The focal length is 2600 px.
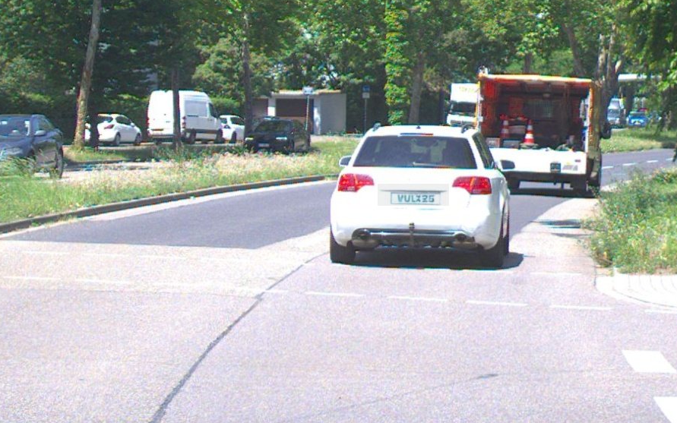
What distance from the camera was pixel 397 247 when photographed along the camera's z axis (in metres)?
25.9

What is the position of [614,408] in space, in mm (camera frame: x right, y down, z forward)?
(1454, 1033, 13742)

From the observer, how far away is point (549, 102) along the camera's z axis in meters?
53.2

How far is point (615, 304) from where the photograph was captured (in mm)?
21760

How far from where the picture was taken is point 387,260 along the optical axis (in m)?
26.8

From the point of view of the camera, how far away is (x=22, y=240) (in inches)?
1111

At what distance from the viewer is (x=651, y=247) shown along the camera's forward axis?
2612 cm

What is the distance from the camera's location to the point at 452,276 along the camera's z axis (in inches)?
956

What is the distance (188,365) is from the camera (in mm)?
15466

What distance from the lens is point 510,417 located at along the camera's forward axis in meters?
13.2
